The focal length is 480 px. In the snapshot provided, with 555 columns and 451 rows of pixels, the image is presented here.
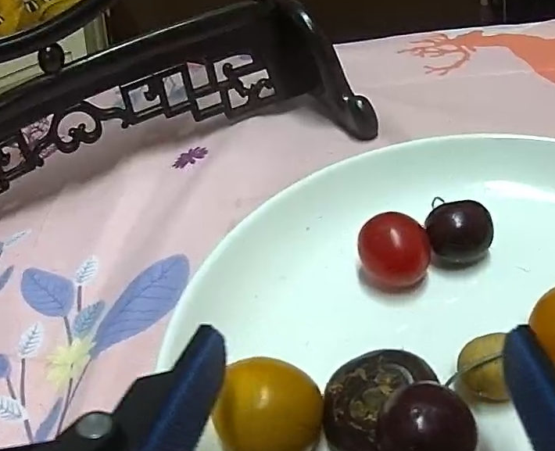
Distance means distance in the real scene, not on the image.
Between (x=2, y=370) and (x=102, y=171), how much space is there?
0.181 meters

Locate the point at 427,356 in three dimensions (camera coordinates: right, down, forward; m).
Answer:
(0.057, 0.051, 0.174)

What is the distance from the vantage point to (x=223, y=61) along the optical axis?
0.344 meters

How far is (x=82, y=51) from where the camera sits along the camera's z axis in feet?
3.174

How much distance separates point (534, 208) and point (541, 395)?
0.158m

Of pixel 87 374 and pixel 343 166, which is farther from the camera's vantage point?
pixel 343 166

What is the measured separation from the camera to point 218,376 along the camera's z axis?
11.4 centimetres

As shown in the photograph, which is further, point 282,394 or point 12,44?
point 12,44

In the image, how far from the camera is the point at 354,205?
23.1 cm

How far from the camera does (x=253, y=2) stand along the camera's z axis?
0.322 m

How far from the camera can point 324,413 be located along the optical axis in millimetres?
144

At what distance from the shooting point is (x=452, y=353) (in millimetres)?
173

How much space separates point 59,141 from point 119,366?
0.616 ft

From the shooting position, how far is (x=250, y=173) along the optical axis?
30.6 centimetres

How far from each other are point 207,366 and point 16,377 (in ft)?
0.531

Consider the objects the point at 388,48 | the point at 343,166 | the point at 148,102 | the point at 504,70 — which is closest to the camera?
the point at 343,166

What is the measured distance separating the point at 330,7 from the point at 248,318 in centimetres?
90.9

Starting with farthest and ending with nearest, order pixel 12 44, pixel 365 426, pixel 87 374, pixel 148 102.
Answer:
pixel 148 102
pixel 12 44
pixel 87 374
pixel 365 426

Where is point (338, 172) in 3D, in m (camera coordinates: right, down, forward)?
(0.030, -0.026, 0.234)

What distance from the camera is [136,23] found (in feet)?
3.217

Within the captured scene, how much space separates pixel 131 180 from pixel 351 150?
156 millimetres

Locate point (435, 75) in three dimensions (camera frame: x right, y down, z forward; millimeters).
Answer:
(131, -127, 375)

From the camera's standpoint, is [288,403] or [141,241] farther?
[141,241]
